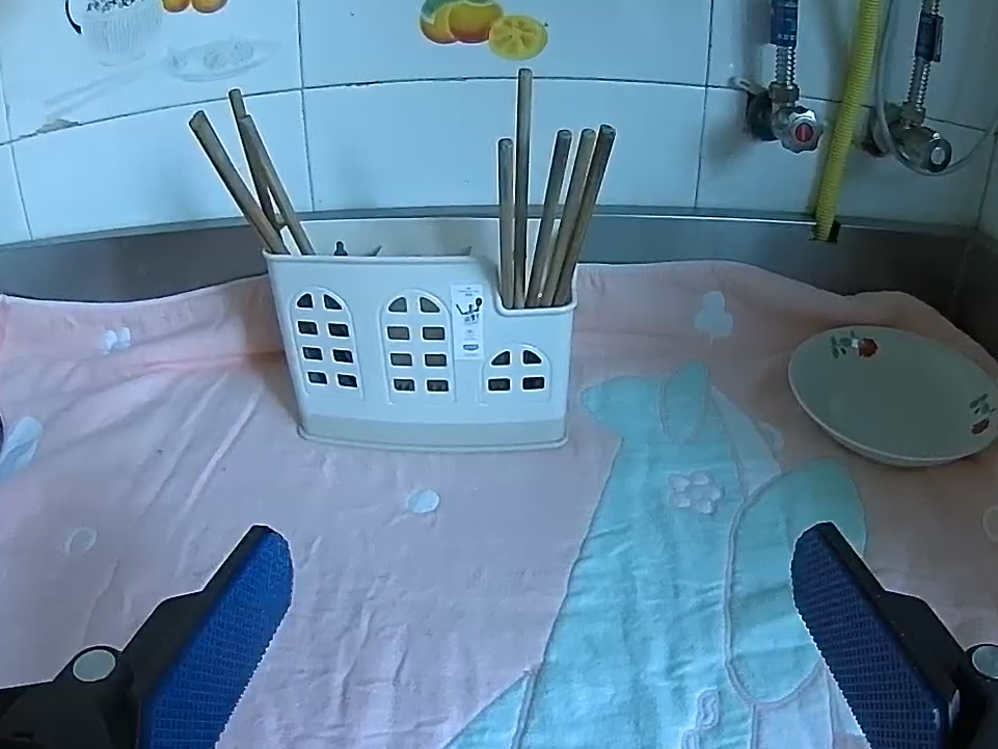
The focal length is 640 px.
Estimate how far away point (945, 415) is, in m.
0.438
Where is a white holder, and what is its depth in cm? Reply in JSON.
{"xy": [403, 353], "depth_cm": 39.4}
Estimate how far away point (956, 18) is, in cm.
44.0
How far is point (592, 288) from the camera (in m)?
0.529
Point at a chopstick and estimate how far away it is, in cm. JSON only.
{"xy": [201, 124], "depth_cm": 30.5}
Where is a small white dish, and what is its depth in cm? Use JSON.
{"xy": [893, 395], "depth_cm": 47.2}
